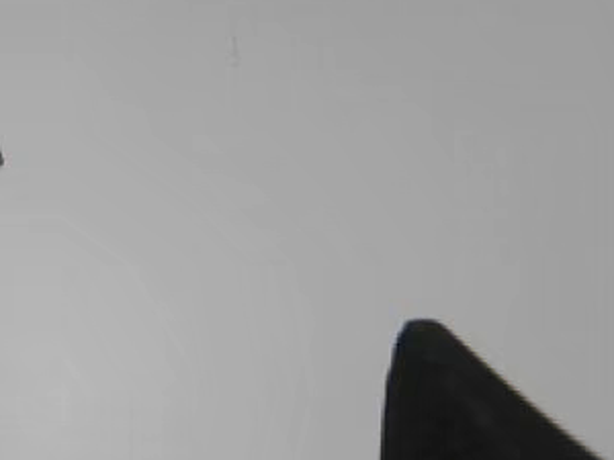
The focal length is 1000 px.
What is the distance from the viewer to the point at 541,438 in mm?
95

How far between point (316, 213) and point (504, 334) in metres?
0.08

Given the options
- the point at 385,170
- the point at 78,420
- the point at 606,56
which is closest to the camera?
the point at 78,420

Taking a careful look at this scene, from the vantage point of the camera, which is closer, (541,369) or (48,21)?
(541,369)

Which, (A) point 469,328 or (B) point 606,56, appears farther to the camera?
(B) point 606,56

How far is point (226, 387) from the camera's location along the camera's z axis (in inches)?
13.98

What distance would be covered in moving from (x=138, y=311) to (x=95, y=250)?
3.2cm

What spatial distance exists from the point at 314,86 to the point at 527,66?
91mm

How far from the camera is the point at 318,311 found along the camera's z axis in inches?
14.68

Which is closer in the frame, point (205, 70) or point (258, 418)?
point (258, 418)

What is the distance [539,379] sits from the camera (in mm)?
363

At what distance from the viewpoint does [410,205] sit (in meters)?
0.40

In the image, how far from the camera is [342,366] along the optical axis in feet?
1.19

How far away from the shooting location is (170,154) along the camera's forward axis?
40.8 cm

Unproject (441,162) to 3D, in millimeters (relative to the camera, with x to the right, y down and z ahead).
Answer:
(53, -27, 411)

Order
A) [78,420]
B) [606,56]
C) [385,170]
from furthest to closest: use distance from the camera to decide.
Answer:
[606,56], [385,170], [78,420]

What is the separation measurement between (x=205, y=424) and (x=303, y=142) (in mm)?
127

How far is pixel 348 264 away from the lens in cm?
38.4

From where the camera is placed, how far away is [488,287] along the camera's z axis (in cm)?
38.1

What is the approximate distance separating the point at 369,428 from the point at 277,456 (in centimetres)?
3.3

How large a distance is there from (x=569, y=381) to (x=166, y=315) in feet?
0.47

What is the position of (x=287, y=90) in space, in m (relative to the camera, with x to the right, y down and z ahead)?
(-0.008, -0.059, 0.428)

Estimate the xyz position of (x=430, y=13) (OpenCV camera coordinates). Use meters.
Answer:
(0.055, -0.097, 0.454)
